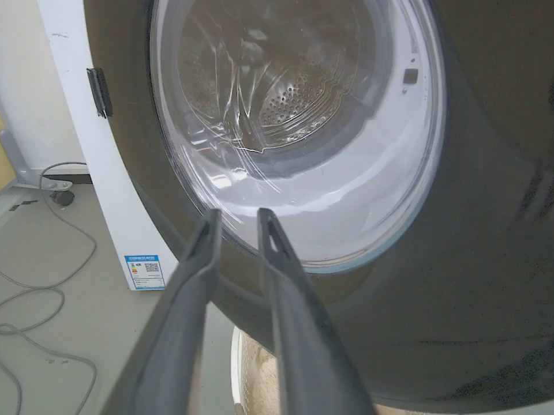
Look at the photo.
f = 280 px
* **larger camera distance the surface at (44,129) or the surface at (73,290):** surface at (44,129)
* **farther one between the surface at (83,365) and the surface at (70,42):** surface at (83,365)
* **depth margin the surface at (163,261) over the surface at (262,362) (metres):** 0.11
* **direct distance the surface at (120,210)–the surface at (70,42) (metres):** 0.28
